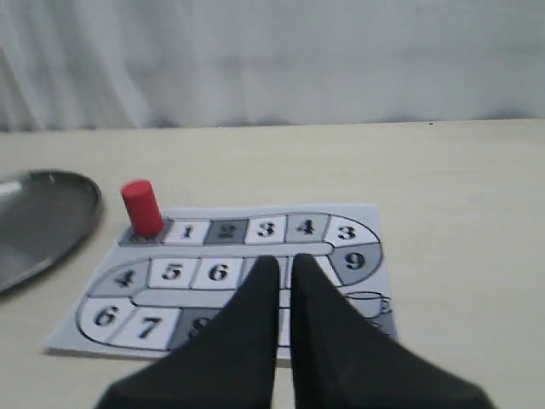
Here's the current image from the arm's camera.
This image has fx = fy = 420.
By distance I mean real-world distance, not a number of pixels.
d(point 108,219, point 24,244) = 9.5 cm
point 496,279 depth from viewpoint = 38.0 cm
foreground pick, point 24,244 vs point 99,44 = point 24,244
